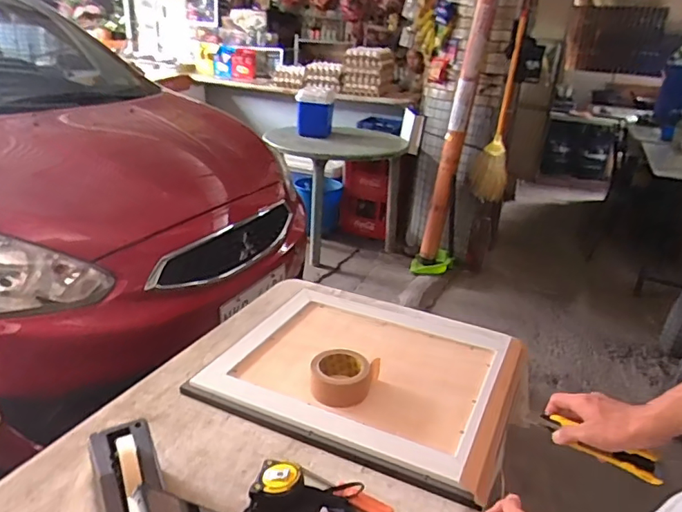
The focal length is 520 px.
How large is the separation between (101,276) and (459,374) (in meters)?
0.971

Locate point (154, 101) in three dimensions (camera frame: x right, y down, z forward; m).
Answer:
(-0.765, -0.634, 2.147)

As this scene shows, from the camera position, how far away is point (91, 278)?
1410 mm

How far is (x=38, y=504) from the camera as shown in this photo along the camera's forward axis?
718 millimetres

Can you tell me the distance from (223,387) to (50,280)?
2.398 feet

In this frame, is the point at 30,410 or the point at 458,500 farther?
the point at 30,410

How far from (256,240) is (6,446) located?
0.928m

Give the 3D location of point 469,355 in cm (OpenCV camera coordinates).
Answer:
(25.5, 19.7, 103.8)

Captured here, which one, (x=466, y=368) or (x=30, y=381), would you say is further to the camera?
(x=30, y=381)

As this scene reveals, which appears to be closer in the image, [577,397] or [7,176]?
[577,397]

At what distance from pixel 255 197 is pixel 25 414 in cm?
122.6

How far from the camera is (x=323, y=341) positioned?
3.476 feet

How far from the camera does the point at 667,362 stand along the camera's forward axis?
2454 millimetres

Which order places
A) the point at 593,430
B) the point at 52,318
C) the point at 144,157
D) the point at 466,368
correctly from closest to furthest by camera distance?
1. the point at 593,430
2. the point at 466,368
3. the point at 52,318
4. the point at 144,157

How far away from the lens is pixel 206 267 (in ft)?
5.438

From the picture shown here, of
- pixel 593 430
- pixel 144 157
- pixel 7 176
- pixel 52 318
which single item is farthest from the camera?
pixel 144 157

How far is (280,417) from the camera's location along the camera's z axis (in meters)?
0.859

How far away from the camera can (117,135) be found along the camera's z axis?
205.2 cm

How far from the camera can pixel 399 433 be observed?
0.825 m

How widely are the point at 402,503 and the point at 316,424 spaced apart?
0.603 feet

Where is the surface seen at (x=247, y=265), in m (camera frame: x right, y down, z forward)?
(-0.322, 0.034, 1.807)

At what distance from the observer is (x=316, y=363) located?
0.919m

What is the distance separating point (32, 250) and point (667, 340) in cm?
260.5
